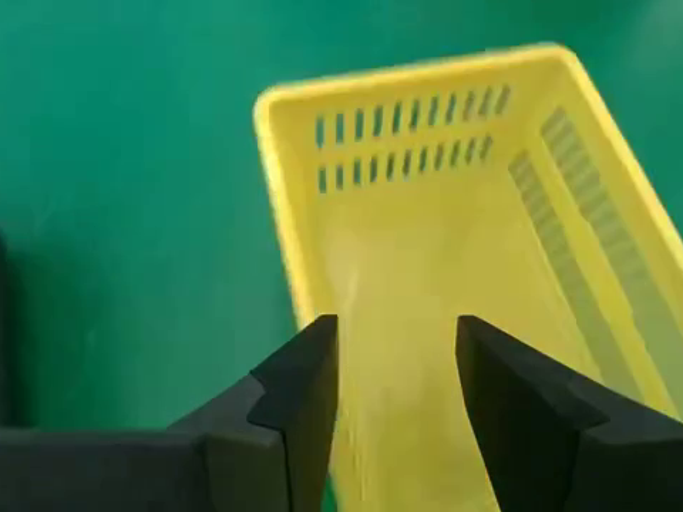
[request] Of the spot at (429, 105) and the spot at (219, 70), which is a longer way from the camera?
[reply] Probably the spot at (219, 70).
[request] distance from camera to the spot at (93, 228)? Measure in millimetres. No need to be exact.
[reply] Somewhere near 185 millimetres.
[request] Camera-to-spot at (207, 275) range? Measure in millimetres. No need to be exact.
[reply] That's 181 millimetres.
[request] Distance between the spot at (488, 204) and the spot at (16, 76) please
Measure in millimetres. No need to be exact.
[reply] roughly 219 millimetres
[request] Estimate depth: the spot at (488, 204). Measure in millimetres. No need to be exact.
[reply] Maybe 200 millimetres.
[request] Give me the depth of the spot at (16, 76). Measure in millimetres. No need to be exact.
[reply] It's 210 millimetres away.
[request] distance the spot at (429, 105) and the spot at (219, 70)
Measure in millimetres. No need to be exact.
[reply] About 111 millimetres.
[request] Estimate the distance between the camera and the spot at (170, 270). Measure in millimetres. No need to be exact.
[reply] Roughly 181 millimetres.
